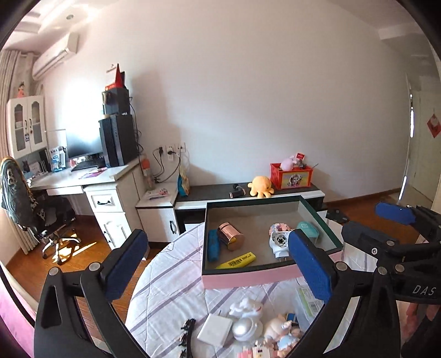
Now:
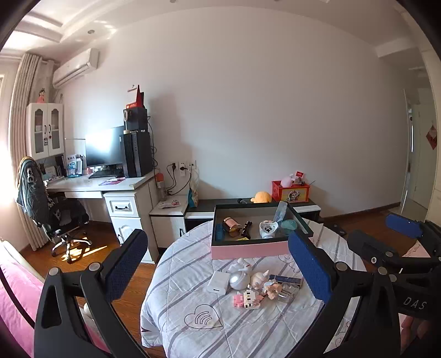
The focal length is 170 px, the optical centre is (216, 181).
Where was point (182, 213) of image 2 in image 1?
[171, 203]
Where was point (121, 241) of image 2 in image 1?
[108, 238]
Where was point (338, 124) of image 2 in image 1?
[340, 104]
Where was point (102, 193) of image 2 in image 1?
[82, 187]
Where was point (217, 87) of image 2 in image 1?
[207, 61]
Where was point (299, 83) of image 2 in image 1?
[299, 58]
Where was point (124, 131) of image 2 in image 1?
[103, 116]
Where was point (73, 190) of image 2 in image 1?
[54, 187]
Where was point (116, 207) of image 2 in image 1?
[98, 202]
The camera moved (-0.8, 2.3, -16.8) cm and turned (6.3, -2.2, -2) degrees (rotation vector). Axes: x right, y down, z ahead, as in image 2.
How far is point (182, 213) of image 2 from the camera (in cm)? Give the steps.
In image 1: (171, 203)
Lens distortion: small
With the camera's turn undone = (171, 203) rotated by (-6.3, 2.2, 2) degrees = (176, 221)
Shift in y = 221 - 213 = 8 px, too small to triangulate
Depth ≈ 130.9 cm
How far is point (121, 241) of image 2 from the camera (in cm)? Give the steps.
In image 1: (108, 238)
Lens distortion: too large to triangulate
Depth ≈ 121.1 cm
